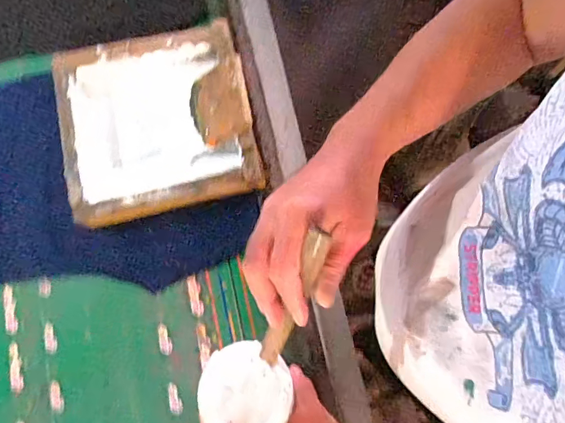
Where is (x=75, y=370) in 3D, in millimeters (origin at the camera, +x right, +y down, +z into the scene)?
(-276, 214, 602)

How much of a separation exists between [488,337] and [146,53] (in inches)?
23.27

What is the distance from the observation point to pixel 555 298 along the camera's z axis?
279mm

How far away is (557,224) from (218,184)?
1.368ft

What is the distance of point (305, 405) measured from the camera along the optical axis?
487 mm

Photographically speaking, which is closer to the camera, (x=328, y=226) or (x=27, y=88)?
(x=328, y=226)

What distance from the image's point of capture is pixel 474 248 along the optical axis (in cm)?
35.0

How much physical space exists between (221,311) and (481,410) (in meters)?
0.35

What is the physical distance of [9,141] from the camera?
0.67 metres

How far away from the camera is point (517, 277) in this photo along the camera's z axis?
316 mm

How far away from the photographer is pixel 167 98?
2.250 feet

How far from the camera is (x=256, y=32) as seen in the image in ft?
2.38

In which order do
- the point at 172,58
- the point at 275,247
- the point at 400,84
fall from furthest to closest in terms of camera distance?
the point at 172,58, the point at 400,84, the point at 275,247

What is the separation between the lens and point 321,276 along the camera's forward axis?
33.9 centimetres

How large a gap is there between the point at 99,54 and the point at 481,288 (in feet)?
1.95

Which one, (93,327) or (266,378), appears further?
(93,327)

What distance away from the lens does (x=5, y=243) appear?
0.64m

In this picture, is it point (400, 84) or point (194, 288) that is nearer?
point (400, 84)

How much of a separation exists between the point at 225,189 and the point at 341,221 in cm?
28.6

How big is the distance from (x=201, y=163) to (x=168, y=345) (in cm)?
25.5

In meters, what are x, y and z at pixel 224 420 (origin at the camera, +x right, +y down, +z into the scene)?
(-0.055, 0.203, 0.425)

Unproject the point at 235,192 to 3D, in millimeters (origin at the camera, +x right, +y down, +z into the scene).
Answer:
(-64, -26, 599)

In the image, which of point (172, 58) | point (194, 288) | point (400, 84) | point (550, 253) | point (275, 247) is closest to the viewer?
point (550, 253)
